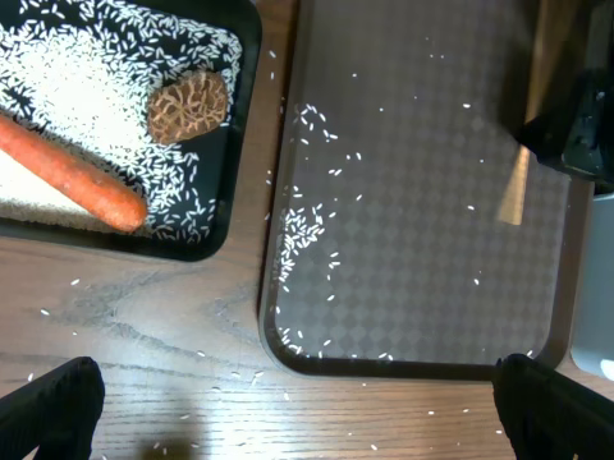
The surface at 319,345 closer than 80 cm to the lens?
yes

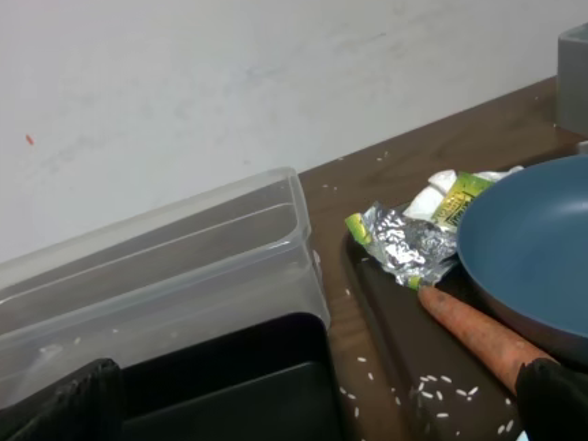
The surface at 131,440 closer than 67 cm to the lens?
yes

